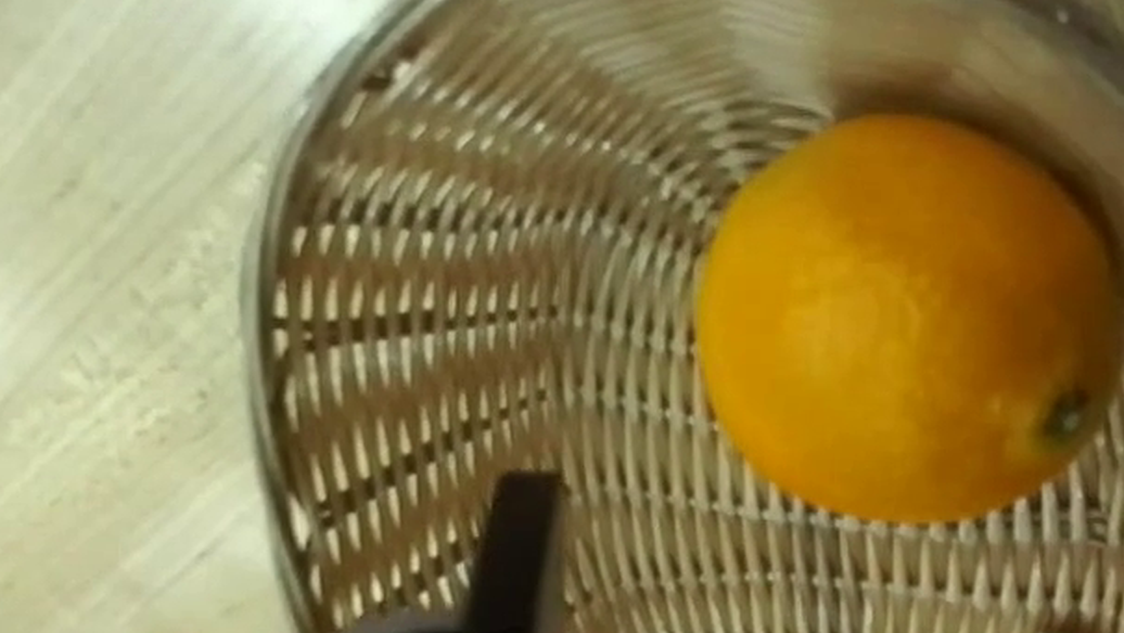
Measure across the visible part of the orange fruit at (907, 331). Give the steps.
Real size: about 5.6 cm
Opposite edges: (882, 522), (936, 118)
Size in pixels = sqrt((936 - 882)^2 + (522 - 118)^2) = 408 px
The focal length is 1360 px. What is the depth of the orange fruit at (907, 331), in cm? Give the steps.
Depth = focal length * real size / size in pixels = 1360 * 5.6 / 408 = 18.7 cm
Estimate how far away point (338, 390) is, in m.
0.215
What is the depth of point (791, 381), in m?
0.181
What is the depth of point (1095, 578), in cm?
23.2
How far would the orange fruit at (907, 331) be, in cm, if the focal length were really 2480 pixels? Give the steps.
Depth = focal length * real size / size in pixels = 2480 * 5.6 / 408 = 34.0 cm
